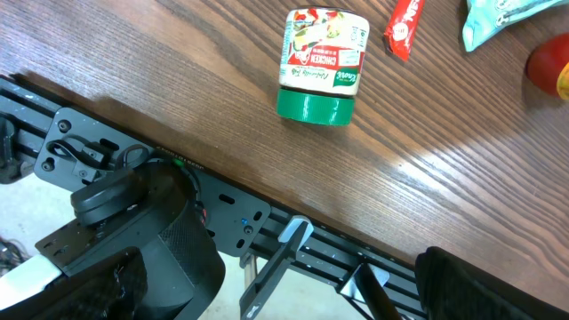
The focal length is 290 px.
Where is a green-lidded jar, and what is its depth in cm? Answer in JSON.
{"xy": [326, 31], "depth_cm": 20.6}
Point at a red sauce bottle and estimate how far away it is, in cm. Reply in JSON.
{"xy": [548, 62], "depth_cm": 28.8}
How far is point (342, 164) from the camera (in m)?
0.313
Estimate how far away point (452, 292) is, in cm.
8.1
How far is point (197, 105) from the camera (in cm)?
27.1
